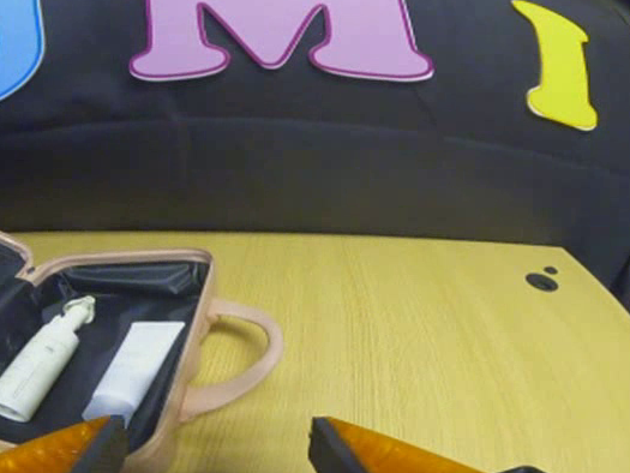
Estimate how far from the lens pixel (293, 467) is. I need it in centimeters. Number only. 22.3
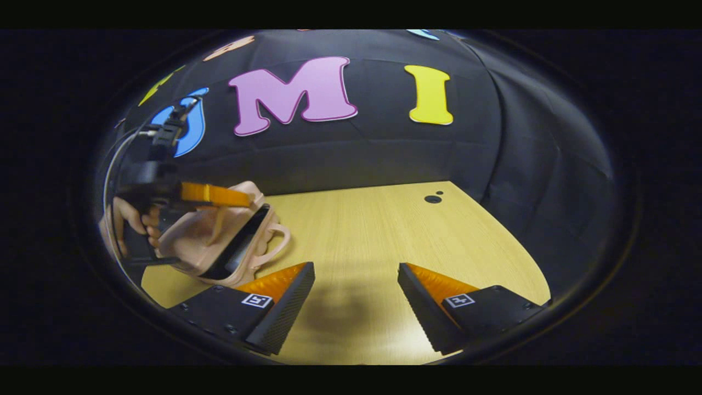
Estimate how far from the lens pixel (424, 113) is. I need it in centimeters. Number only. 38.6
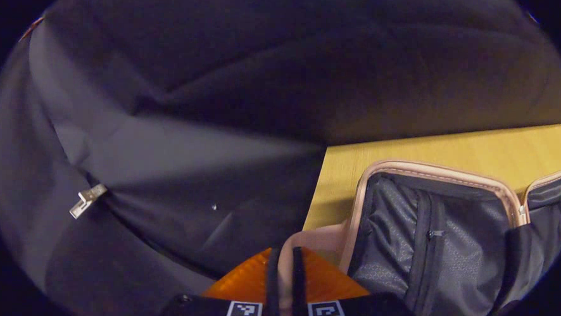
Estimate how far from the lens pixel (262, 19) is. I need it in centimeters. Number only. 16.9
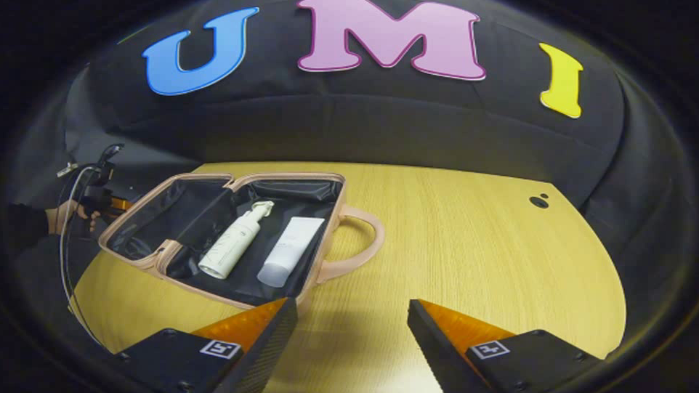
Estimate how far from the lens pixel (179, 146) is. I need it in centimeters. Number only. 50.1
